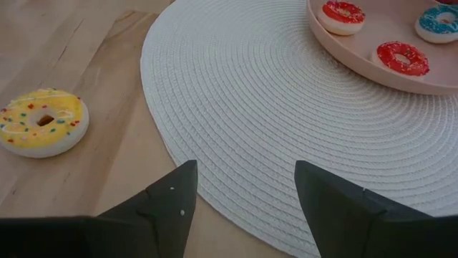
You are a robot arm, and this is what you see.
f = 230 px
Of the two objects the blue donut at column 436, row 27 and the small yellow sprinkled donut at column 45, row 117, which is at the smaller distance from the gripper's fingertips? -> the small yellow sprinkled donut
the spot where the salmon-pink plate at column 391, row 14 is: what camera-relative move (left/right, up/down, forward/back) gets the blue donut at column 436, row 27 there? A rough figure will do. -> left 23 mm, up 33 mm and forward 36 mm
